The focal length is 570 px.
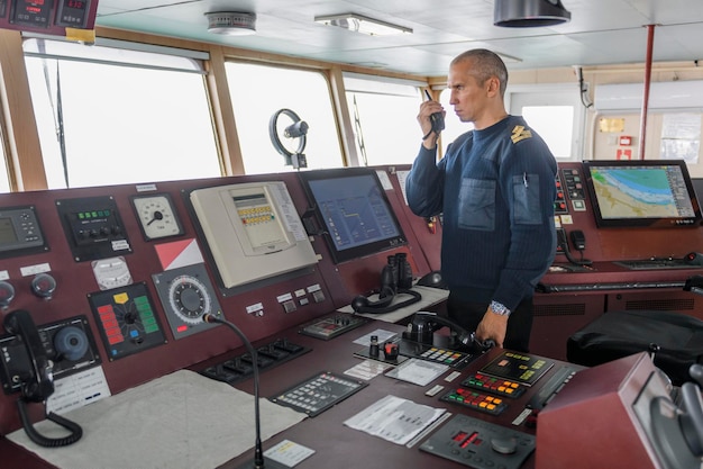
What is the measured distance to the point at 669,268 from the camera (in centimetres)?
306

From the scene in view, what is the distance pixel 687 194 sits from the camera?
135 inches

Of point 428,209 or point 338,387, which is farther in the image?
point 428,209

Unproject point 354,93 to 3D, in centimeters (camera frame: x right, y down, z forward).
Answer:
(3, -161, 658)

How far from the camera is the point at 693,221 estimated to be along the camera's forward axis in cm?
338

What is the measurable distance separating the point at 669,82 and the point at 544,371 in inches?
229

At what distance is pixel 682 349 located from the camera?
2.35 metres

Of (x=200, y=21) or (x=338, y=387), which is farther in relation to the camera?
(x=200, y=21)

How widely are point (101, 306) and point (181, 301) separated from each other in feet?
0.80

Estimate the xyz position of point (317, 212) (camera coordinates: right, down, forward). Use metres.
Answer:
(-0.14, -0.09, 2.42)

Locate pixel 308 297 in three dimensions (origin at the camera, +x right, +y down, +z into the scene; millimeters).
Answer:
(-164, 238, 2176)

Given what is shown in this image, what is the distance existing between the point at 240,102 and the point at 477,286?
3.39 m

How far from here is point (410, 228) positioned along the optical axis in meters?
2.91

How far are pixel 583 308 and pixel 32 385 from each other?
291cm

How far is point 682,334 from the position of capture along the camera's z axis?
8.50 feet

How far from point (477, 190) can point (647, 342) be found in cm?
101

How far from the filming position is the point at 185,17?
362 centimetres

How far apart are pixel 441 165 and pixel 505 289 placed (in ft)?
2.25

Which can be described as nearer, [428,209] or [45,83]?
[428,209]

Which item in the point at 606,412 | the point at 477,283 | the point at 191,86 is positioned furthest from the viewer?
the point at 191,86

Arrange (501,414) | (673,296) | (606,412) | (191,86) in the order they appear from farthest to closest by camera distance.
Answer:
1. (191,86)
2. (673,296)
3. (501,414)
4. (606,412)

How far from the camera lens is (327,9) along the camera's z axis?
11.5ft

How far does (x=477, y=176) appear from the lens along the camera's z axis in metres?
2.26
